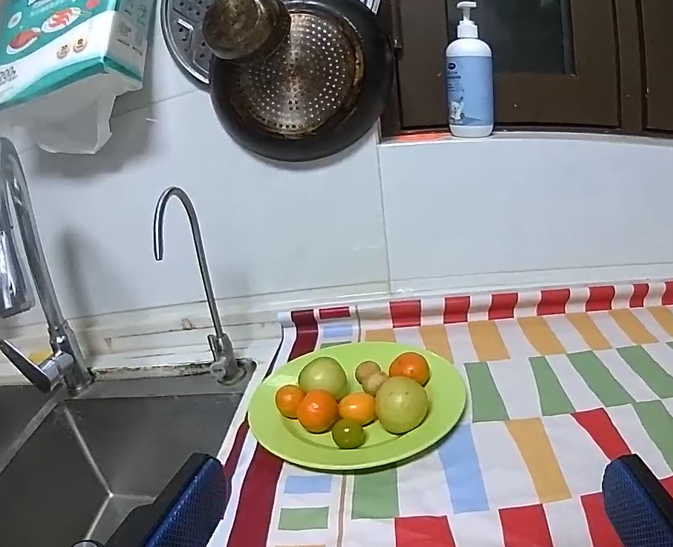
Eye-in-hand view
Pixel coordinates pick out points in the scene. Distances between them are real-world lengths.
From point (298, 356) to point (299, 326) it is 6.4 cm.
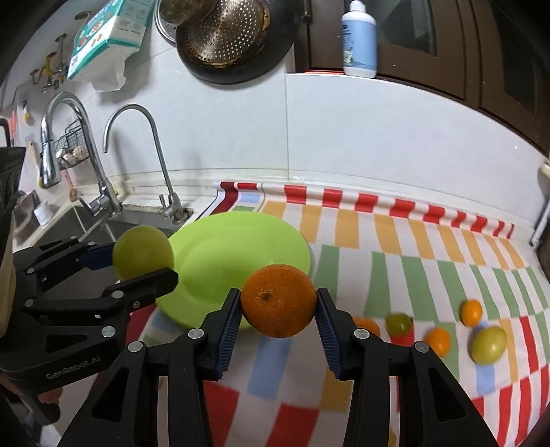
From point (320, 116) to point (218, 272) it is 30.0 cm.
